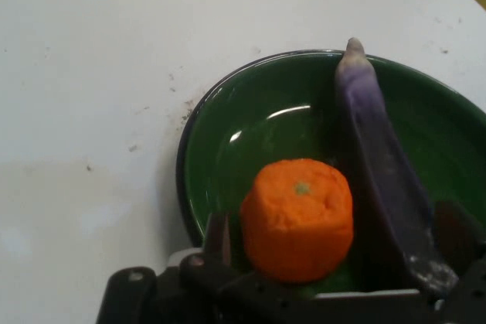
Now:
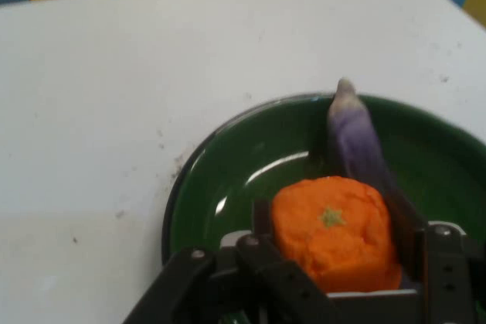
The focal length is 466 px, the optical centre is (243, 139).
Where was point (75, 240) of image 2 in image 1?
[89, 169]
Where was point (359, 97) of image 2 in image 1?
[367, 57]
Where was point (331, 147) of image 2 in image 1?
[337, 100]
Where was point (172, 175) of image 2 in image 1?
[183, 117]
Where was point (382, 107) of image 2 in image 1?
[387, 68]
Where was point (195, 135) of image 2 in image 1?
[205, 82]
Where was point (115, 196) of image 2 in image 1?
[128, 131]
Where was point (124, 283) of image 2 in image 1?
[137, 209]
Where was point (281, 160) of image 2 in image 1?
[287, 109]
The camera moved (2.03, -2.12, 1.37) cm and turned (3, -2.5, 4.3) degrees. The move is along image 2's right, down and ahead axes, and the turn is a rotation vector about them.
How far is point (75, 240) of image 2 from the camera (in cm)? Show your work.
Same point in image 1: (89, 169)
Lens distortion: small
With the camera's turn undone = (89, 169) rotated by (-3, 2.5, -4.3) degrees = (114, 204)
Disparity in x = 114 − 75 = 39 px
Pixels from centre = 114 − 243 = -129 px
Depth = (focal length × move right − pixels from centre × move ahead) ÷ disparity = (466 × 2.03 − (-129) × 1.37) ÷ 39 = (945.98 − (-176.73)) ÷ 39 = 1122.71 ÷ 39 = 28.8 cm
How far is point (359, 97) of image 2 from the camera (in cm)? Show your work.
Same point in image 1: (367, 57)
Lens distortion: small
With the camera's turn undone = (367, 57) rotated by (-3, 2.5, -4.3) degrees = (382, 71)
Disparity in y = 71 − 97 = -26 px
Pixels from centre = 71 − 139 = -68 px
Depth = (focal length × move down − pixels from centre × move ahead) ÷ disparity = (466 × (-2.12) − (-68) × 1.37) ÷ (-26) = (-987.92 − (-93.16)) ÷ (-26) = -894.76 ÷ (-26) = 34.4 cm
